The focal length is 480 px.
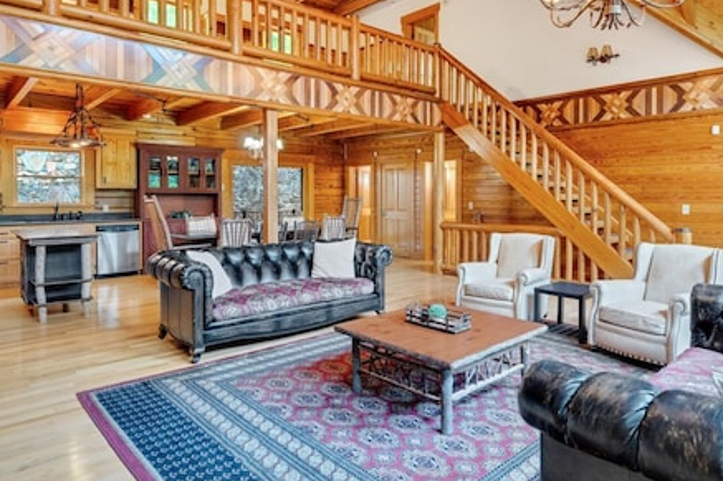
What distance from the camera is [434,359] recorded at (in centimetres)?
272

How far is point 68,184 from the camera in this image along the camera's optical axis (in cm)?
839

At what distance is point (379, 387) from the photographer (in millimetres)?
3417

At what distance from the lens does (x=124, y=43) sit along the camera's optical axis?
4764 mm

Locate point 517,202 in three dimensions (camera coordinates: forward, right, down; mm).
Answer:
(7724, 2603, -637)

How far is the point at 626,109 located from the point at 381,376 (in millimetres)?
5280

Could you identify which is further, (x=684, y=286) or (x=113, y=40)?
(x=113, y=40)

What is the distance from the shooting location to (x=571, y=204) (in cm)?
597

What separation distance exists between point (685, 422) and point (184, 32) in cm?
524

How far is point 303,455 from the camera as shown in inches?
103

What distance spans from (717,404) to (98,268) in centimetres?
841

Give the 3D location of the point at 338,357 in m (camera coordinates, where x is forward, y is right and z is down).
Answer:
(4.05, -0.16, 0.94)

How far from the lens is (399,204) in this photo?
10.2m

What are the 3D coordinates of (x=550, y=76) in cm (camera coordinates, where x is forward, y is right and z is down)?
(701, 294, -255)

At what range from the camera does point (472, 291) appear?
473 centimetres

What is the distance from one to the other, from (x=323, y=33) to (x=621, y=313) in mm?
4881

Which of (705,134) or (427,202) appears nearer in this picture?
(705,134)

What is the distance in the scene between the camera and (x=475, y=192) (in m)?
8.43

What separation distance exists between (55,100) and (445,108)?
6.20 m

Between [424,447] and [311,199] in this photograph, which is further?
[311,199]

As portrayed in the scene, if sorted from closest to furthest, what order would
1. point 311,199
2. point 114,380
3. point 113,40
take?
point 114,380
point 113,40
point 311,199

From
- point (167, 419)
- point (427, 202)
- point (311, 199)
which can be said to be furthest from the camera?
point (311, 199)

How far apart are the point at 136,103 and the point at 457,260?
5745 millimetres
